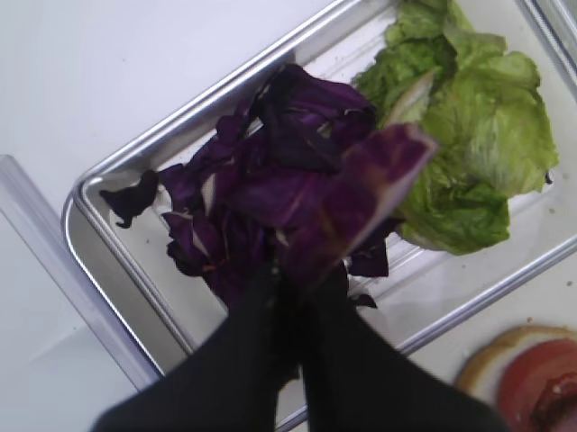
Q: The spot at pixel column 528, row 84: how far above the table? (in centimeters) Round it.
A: Roughly 2 cm.
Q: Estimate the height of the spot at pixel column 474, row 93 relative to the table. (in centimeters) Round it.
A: Roughly 2 cm.
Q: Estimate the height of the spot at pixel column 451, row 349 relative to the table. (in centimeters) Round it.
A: Roughly 0 cm.
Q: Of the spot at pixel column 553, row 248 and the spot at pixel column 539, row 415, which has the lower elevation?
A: The spot at pixel column 553, row 248.
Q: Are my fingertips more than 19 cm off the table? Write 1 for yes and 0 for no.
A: 0.
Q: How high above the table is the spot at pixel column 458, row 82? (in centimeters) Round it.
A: Roughly 3 cm.
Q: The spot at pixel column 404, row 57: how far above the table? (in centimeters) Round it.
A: Roughly 2 cm.
